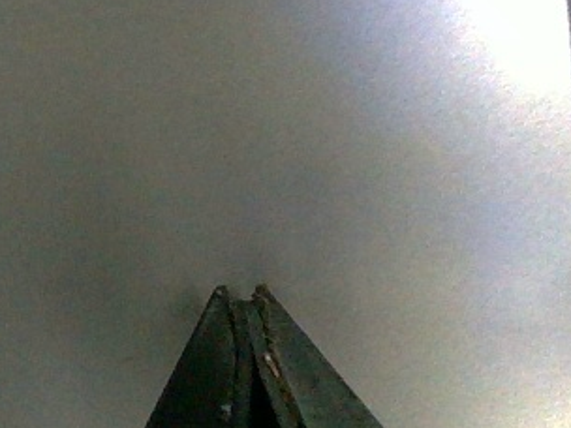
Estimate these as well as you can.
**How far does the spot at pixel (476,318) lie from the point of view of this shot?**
Somewhere near 0.108 m.

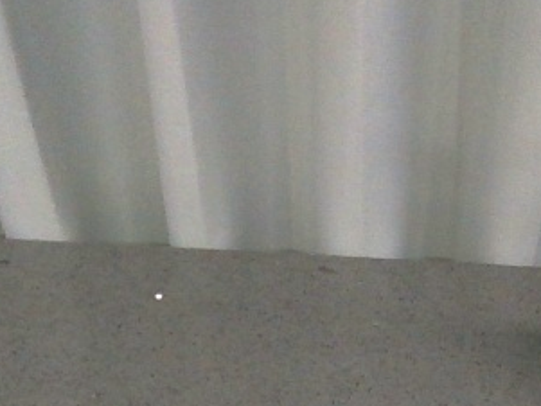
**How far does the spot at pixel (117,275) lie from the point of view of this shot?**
Somewhere near 0.619 m.

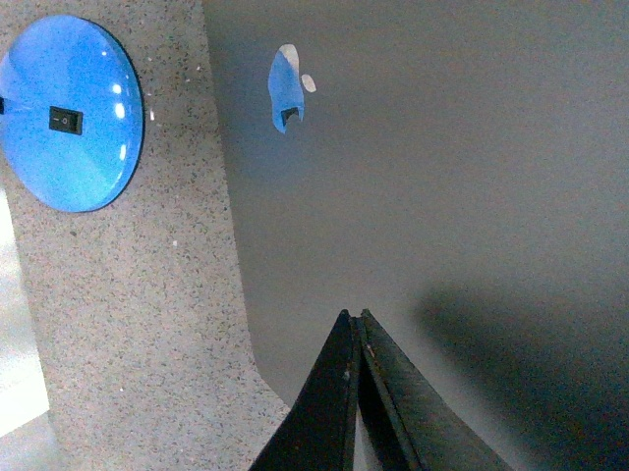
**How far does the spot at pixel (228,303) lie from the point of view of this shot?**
Somewhere near 0.259 m.

